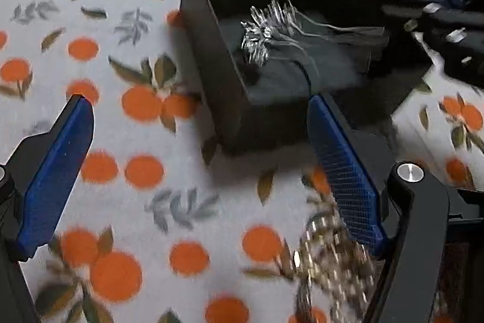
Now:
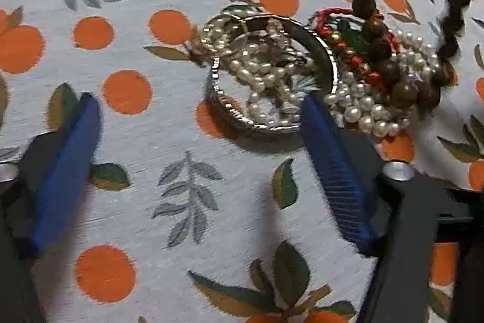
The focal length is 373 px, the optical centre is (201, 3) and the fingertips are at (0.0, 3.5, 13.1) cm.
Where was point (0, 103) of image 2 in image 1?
out of view
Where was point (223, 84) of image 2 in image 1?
[310, 296]
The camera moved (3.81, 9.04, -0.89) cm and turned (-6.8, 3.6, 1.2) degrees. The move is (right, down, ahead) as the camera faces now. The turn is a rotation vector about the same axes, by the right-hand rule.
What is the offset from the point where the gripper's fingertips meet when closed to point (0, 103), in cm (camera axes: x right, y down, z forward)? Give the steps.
Same point in image 1: out of view, so can't triangulate
Depth ≈ 13.7 cm
Right of the camera ≈ -8.5 cm
Down from the camera ≈ 4.2 cm
Offset = (right, down, depth) - fingertips = (-8.5, 4.2, 13.7) - (0.0, 3.5, 13.1) = (-8.5, 0.7, 0.6) cm
Between the fingers? no
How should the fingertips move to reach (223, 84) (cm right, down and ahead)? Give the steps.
Same point in image 1: (310, 296)
Lens distortion: too large to triangulate
Depth ≈ 16.6 cm
Right of the camera = (x - centre x) · depth / focal length = (223 - 201) · 16.6 / 373 = 1.0 cm
Down from the camera = (y - centre y) · depth / focal length = (84 - 3) · 16.6 / 373 = 3.6 cm
Offset = (right, down, depth) - fingertips = (1.0, 3.6, 16.6) - (0.0, 3.5, 13.1) = (1.0, 0.1, 3.5) cm
Between the fingers? no
